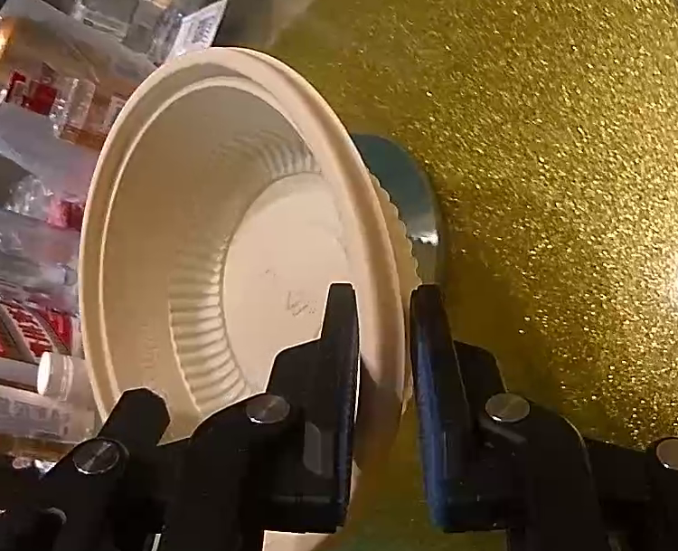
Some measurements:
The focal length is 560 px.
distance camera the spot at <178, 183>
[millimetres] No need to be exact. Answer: 186
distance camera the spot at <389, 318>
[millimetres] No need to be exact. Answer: 102
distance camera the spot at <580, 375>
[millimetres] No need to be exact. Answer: 143
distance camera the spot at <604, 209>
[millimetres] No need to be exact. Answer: 144
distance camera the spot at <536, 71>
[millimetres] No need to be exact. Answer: 168
